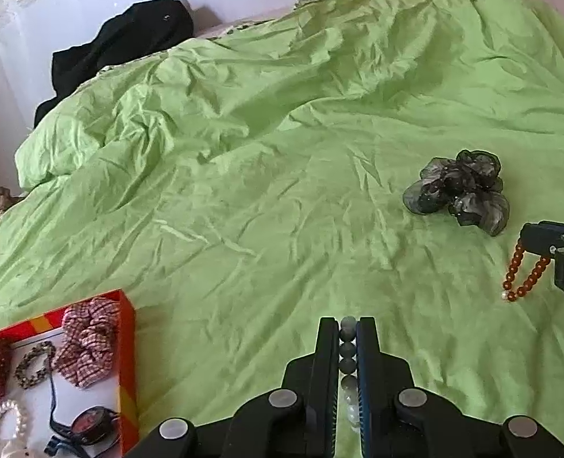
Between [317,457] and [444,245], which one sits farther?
[444,245]

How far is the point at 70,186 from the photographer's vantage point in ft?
1.621

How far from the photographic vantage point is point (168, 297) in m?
0.339

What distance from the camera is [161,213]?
1.508 feet

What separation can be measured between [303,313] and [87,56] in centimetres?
69.4

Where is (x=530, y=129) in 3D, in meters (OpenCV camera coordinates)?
(0.329, -0.141, 0.378)

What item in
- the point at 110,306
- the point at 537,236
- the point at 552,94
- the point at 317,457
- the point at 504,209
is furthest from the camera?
the point at 552,94

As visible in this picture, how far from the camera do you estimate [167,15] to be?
617 mm

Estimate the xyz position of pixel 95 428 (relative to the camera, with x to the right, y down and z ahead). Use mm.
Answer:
(-150, 146, 211)

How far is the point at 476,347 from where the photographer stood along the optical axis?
21.4 cm

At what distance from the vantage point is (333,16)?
1.613ft

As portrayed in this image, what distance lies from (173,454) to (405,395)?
0.056 m

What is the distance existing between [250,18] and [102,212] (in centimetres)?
53.6

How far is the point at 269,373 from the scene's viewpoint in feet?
0.809

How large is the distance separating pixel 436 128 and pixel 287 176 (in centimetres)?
22.0

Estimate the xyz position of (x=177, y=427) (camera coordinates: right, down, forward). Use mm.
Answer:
(-26, 45, 71)

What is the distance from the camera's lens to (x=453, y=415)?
6.5 cm

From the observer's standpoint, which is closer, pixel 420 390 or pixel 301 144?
pixel 420 390

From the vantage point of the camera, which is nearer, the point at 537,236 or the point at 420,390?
the point at 420,390

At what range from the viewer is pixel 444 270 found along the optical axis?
276 mm

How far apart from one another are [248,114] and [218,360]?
1.214 ft

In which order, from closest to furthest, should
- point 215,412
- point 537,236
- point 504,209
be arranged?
point 537,236
point 215,412
point 504,209

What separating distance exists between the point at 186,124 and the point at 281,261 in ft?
1.033
